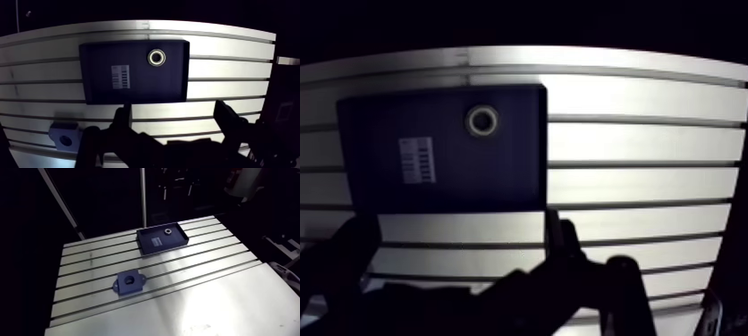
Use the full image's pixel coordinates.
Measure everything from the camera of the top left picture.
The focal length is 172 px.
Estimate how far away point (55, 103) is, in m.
0.376
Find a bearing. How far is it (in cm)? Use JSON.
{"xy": [156, 56], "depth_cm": 33.5}
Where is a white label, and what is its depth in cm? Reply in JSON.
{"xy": [119, 77], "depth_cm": 35.1}
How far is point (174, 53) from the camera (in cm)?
33.7
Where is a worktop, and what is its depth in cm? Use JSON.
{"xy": [231, 48], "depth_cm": 34.1}
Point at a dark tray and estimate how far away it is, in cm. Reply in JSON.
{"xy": [133, 91], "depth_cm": 36.3}
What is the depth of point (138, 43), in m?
0.328
